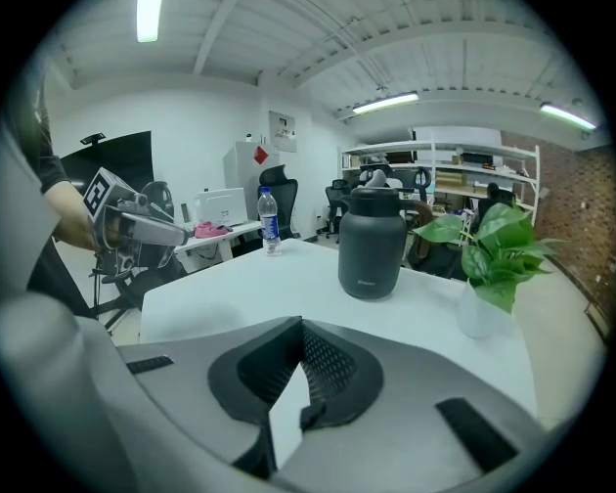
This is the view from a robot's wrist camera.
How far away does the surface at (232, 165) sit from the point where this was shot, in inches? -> 53.1 in
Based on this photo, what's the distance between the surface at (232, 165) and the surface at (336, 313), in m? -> 1.705 m
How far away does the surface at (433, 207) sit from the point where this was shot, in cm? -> 204.8 cm
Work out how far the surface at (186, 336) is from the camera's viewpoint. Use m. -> 0.206 m
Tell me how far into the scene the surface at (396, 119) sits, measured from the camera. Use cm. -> 248.1 cm
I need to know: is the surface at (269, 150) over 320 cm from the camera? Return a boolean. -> false
